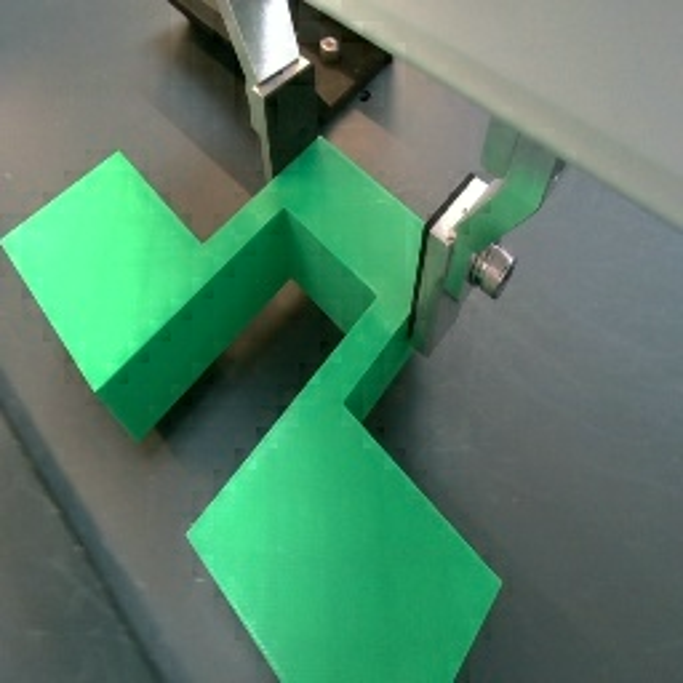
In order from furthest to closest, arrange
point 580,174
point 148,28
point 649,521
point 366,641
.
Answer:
point 148,28 > point 580,174 > point 649,521 > point 366,641

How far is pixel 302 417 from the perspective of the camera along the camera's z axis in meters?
0.122

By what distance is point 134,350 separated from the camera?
13.2 cm

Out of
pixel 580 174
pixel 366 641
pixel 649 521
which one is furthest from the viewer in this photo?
pixel 580 174

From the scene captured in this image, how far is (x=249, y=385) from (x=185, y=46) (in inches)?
7.22

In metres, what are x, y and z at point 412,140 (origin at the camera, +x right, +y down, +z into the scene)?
(0.041, -0.078, 0.216)

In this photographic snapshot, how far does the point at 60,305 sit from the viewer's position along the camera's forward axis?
13.8 cm

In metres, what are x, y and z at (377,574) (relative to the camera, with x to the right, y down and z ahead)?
(0.011, 0.045, 0.105)

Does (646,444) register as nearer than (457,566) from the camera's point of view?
No

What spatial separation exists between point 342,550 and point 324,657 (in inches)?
0.74

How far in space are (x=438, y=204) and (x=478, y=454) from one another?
3.66 inches

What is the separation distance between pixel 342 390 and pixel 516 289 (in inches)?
3.74

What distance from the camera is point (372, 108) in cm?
22.6

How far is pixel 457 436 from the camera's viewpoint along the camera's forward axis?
0.151 m

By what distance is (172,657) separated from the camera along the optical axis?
12.4 cm

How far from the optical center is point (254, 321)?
0.172 meters

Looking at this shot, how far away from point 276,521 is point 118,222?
0.103m

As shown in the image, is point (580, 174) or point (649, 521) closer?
point (649, 521)

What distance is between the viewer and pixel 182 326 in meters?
0.143

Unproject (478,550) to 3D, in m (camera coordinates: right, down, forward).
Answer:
(0.047, 0.052, 0.136)

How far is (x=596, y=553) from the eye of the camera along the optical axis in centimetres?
13.5

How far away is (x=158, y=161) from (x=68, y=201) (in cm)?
6.3

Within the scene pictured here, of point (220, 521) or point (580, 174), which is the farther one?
point (580, 174)
